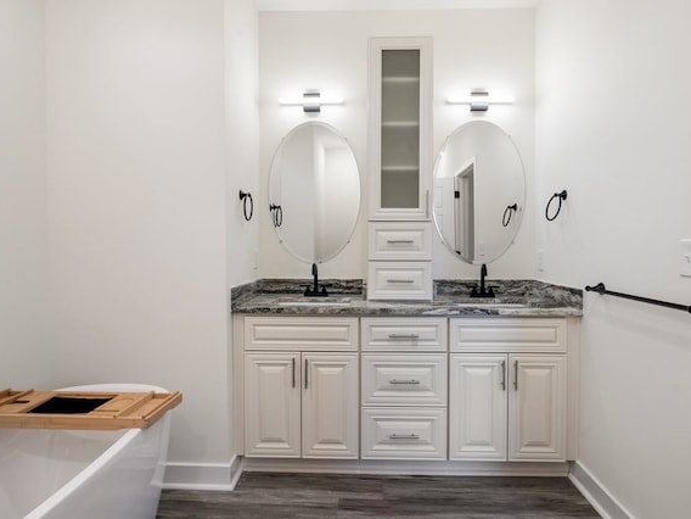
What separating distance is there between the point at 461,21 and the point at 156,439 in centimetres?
300

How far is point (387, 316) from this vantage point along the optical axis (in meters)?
2.09

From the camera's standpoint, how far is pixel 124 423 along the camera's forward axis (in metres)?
1.49

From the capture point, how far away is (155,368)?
2.08m

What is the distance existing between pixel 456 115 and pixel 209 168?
1.67m

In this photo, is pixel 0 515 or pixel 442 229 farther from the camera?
pixel 442 229

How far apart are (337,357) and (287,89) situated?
1.84 m

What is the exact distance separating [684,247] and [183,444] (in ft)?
8.01

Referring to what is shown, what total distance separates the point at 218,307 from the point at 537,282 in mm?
2023

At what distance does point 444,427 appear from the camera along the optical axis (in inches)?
81.3

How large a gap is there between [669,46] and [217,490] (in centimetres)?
283

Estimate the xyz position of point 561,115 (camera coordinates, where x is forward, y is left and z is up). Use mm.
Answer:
(2193, -1278, 852)

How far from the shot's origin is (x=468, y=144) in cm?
258

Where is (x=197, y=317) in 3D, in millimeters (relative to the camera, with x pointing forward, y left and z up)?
(2054, 793, -311)

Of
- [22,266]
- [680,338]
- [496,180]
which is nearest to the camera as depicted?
[680,338]

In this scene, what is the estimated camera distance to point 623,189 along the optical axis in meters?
1.62

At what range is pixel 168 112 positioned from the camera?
2.03 metres

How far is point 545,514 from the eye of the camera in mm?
1789

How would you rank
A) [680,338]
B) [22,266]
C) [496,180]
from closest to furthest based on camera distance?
1. [680,338]
2. [22,266]
3. [496,180]

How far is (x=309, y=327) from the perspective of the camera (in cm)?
212

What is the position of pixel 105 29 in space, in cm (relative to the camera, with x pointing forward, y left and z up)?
(204, 127, 122)

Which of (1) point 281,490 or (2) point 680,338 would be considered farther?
(1) point 281,490

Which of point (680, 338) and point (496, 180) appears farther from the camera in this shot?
point (496, 180)
